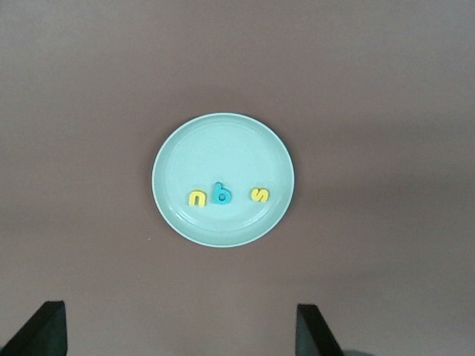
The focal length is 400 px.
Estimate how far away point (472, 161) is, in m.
0.57
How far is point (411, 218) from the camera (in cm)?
59.6
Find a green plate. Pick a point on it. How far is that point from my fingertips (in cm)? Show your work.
Where the fingertips would meet: pixel (185, 313), depth ~ 16.4 cm
Green plate: pixel (219, 141), depth ~ 56.1 cm
Forward = object depth - fingertip depth = 56.1 - 16.4 = 39.7 cm
Right of the fingertips ~ 2.2 cm
Down from the fingertips ~ -9.9 cm
Total distance = sqrt(forward**2 + right**2 + down**2) = sqrt(39.7**2 + 2.2**2 + (-9.9)**2) = 41.0 cm
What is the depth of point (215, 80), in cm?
54.1
